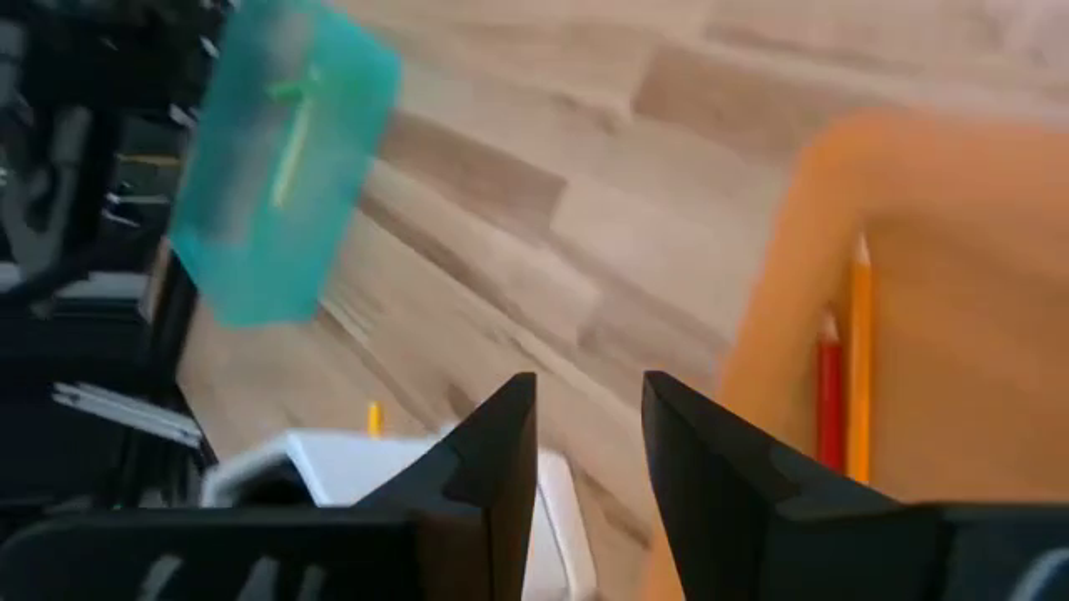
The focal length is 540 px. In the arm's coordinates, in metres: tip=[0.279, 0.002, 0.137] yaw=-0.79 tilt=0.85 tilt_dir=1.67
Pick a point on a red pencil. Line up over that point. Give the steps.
Red pencil: at (832, 389)
Going straight down, the gripper lands at: (808, 382)
Offset right in the image ≈ 0.009 m
Offset up in the image ≈ -0.002 m
Image right, in the arm's axes = (cos(yaw), sin(yaw)) = (cos(-0.79), sin(-0.79)) = (0.704, -0.710)
Image up, in the arm's axes = (-sin(yaw), cos(yaw)) = (0.710, 0.704)
Move = offset right × image right + offset up × image up = 0.009 × (0.704, -0.710) + (-0.002) × (0.710, 0.704) = (0.005, -0.008) m
Goal = tip + move = (0.279, 0.002) + (0.005, -0.008) = (0.284, -0.006) m
Distance to move = √(0.005² + (-0.008)²) = 0.009 m
Lined up to begin with (within 0.02 m)? 0.009 < 0.02, so yes
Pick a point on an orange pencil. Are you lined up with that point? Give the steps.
Orange pencil: at (861, 354)
Going straight down, the gripper lands at: (808, 382)
Offset right in the image ≈ 0.020 m
Offset up in the image ≈ 0.011 m
Image right, in the arm's axes = (cos(yaw), sin(yaw)) = (cos(-0.79), sin(-0.79)) = (0.704, -0.710)
Image up, in the arm's axes = (-sin(yaw), cos(yaw)) = (0.710, 0.704)
Move = offset right × image right + offset up × image up = 0.020 × (0.704, -0.710) + 0.011 × (0.710, 0.704) = (0.022, -0.006) m
Goal = tip + move = (0.279, 0.002) + (0.022, -0.006) = (0.301, -0.004) m
Distance to move = √(0.022² + (-0.006)²) = 0.023 m
Lined up (within 0.02 m)? 0.023 ≥ 0.02, so no
